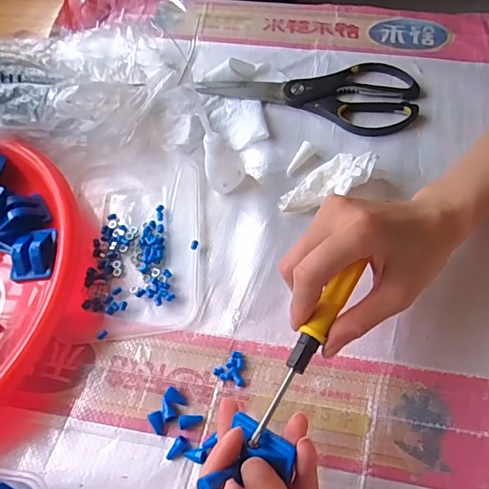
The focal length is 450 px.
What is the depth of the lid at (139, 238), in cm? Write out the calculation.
Edges: (131, 159), (130, 337)
Physical size ≈ 15.3 cm
Apparent size = √((131 − 130)² + (337 − 159)²) = 178 px
Depth = focal length × physical size ÷ apparent size = 450 × 15.3 ÷ 178 = 38.7 cm
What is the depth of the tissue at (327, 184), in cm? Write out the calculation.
Edges: (282, 212), (374, 153)
Physical size ≈ 9.4 cm
Apparent size = √((374 − 282)² + (212 − 153)²) = 109 px
Depth = focal length × physical size ÷ apparent size = 450 × 9.4 ÷ 109 = 38.8 cm
